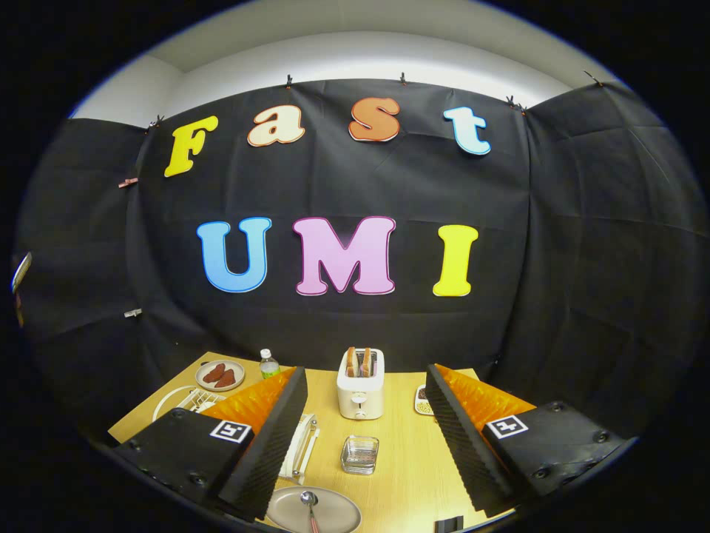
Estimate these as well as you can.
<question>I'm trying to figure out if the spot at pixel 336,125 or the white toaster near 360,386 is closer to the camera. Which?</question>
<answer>The white toaster near 360,386.</answer>
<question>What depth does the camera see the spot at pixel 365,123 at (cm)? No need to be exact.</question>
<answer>74 cm.</answer>
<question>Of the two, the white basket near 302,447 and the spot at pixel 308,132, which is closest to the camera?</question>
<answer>The white basket near 302,447.</answer>
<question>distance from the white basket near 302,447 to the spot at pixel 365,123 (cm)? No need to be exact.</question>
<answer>113 cm.</answer>
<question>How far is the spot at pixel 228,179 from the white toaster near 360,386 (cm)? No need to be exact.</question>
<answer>89 cm.</answer>
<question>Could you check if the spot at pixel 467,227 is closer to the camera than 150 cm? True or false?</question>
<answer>True.</answer>
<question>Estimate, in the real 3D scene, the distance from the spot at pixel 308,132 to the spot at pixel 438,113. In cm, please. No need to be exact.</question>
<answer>50 cm.</answer>
